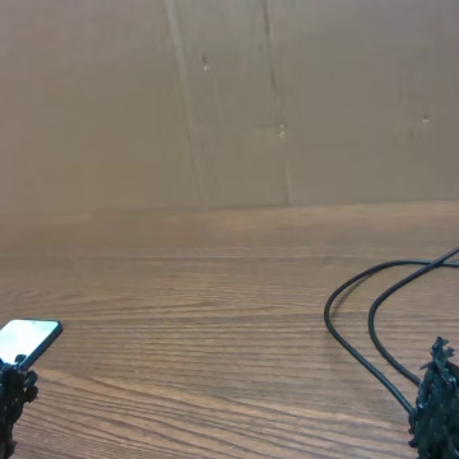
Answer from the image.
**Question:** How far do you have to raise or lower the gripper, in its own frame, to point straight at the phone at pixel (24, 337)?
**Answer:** Down: 22.0 centimeters.

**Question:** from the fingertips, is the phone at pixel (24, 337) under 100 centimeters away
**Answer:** Yes.

